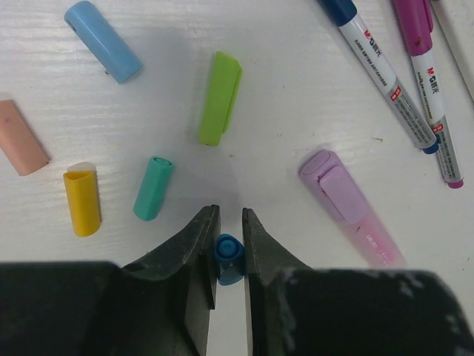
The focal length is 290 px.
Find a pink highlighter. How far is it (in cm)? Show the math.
Location: (324, 174)
Opposite edges: (338, 224), (368, 204)
Span in pixels = √((368 - 338)² + (224 - 204)²) = 36 px
Physical span ≈ 2.1 cm
Depth = focal length · physical span / span in pixels = 290 · 2.1 / 36 = 16.9 cm
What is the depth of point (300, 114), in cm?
15.4
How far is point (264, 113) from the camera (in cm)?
14.9
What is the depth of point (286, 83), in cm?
14.6
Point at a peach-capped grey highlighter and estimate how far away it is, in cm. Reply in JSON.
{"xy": [22, 148], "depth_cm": 11.9}
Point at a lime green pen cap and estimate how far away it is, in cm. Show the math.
Location: (226, 74)
Opposite edges: (210, 144), (230, 56)
Span in pixels = √((230 - 210)² + (144 - 56)²) = 90 px
Physical span ≈ 4.1 cm
Depth = focal length · physical span / span in pixels = 290 · 4.1 / 90 = 13.2 cm
